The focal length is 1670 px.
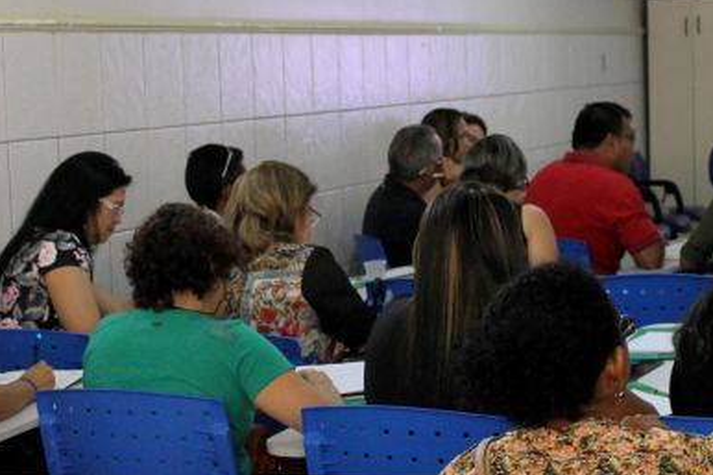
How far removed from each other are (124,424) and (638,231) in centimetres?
347

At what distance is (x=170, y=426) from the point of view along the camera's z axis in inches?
132

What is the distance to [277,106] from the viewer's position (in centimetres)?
707

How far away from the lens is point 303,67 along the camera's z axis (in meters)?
7.28

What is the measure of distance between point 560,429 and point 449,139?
526cm

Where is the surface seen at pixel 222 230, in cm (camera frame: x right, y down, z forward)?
(-29, -2, 367)

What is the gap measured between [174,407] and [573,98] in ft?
25.7

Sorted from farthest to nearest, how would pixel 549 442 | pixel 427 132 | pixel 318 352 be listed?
pixel 427 132, pixel 318 352, pixel 549 442

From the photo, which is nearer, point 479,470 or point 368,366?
point 479,470

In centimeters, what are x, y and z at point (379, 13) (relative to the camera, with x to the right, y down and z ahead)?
(11, -107, 798)

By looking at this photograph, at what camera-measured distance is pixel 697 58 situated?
40.6ft

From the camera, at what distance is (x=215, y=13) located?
21.7ft

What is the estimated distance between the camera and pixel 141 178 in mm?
6137

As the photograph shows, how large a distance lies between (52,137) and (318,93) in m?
2.00

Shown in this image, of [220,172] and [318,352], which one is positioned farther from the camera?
[220,172]

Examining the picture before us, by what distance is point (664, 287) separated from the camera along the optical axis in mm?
5201

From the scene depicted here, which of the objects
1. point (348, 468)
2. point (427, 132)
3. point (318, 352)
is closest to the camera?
point (348, 468)

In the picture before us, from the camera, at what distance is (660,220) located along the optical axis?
982cm

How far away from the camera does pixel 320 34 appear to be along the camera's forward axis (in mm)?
7417

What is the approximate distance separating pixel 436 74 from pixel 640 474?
6435mm

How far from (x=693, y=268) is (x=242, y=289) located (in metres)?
2.10

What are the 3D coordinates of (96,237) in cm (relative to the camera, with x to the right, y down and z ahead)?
(-79, 0, 518)

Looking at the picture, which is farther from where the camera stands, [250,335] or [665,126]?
[665,126]
